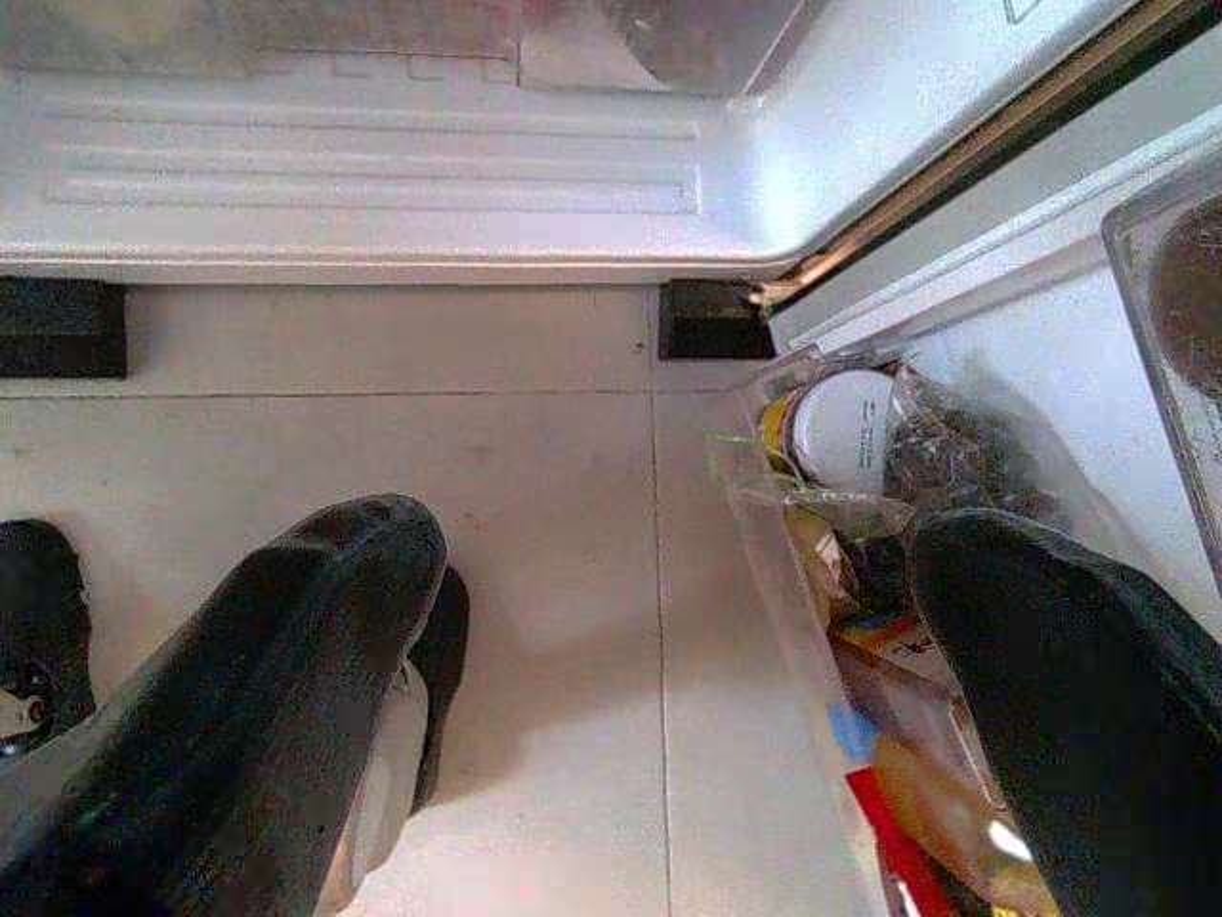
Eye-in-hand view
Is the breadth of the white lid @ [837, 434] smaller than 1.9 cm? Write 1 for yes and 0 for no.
0
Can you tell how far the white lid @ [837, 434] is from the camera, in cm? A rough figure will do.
Along the camera's viewing axis, the white lid @ [837, 434] is 38 cm out.
